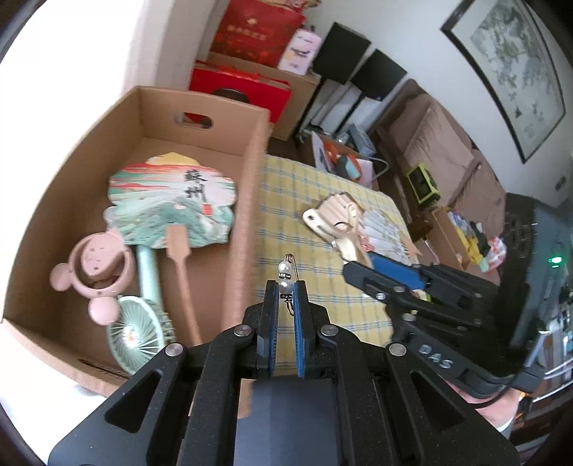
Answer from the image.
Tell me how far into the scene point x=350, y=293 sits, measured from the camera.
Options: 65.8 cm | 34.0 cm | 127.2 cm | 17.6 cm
34.0 cm
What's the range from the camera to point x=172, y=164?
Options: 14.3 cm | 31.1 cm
31.1 cm
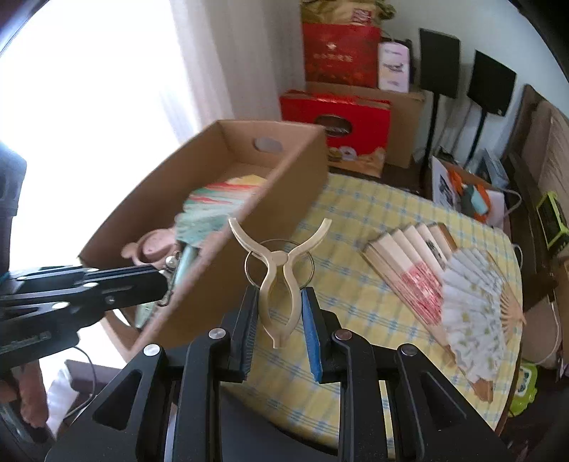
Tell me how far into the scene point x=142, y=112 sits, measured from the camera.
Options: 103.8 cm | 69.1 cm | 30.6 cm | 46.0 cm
30.6 cm
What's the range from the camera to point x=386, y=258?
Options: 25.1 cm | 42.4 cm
25.1 cm
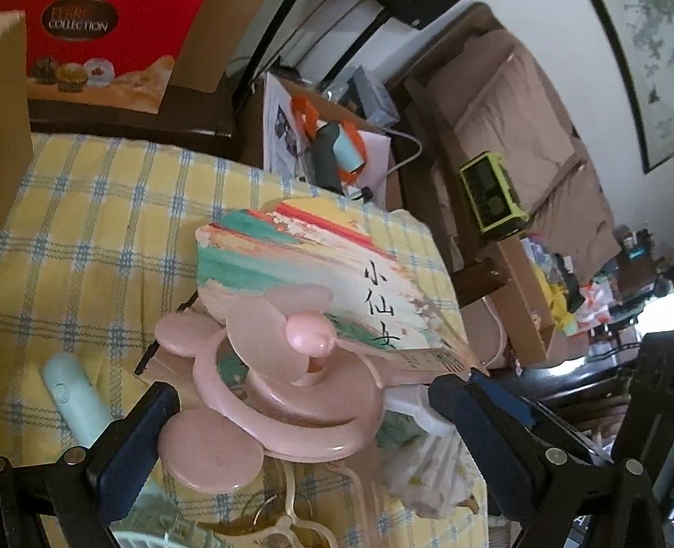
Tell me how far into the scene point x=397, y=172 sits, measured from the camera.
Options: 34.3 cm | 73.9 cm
73.9 cm
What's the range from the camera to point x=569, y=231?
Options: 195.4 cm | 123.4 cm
123.4 cm
